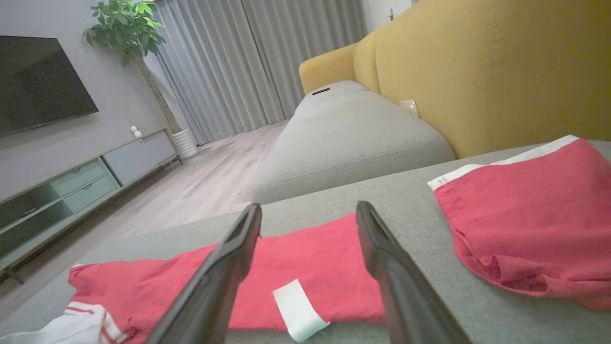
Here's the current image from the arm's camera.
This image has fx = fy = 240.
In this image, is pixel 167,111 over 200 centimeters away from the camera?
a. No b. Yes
b.
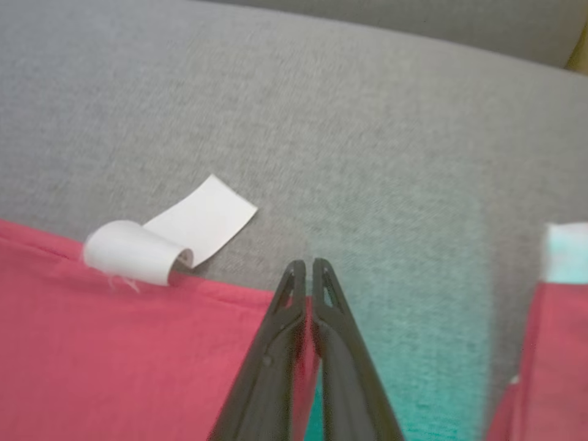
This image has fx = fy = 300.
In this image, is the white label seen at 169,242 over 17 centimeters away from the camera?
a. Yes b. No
b.
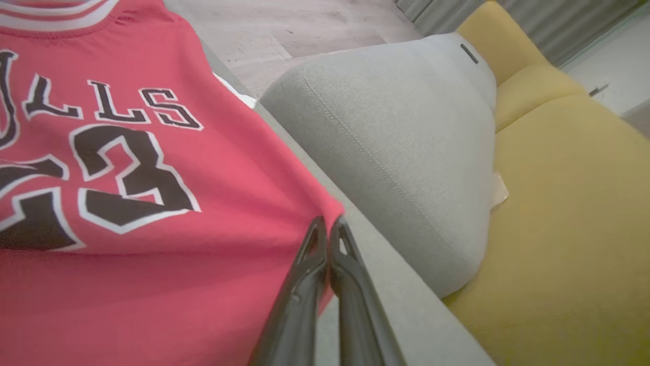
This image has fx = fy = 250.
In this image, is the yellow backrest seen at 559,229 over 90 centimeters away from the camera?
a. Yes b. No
b.
